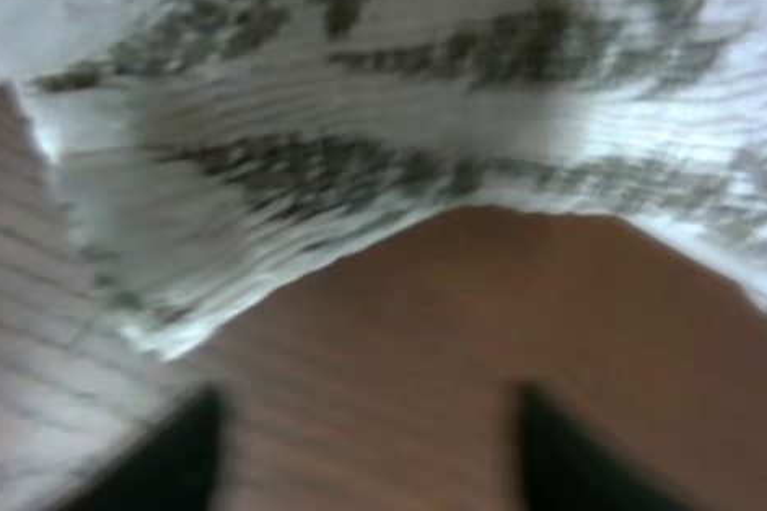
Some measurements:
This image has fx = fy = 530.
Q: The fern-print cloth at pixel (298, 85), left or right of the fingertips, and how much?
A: 1.3 centimeters to the left
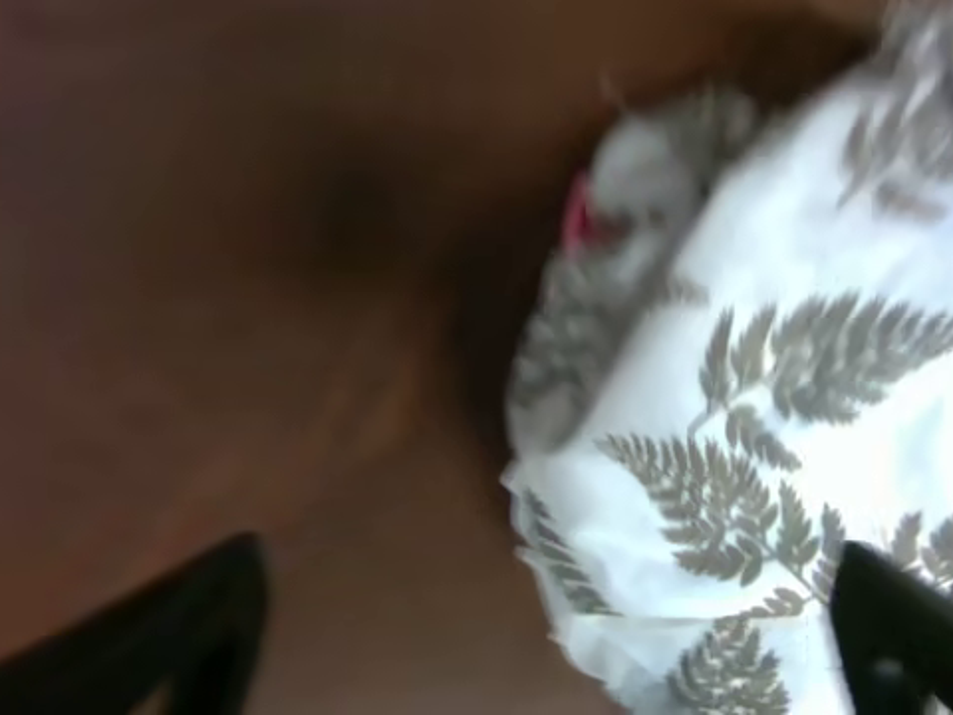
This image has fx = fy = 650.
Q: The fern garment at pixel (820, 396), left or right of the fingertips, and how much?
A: 8.7 centimeters to the right
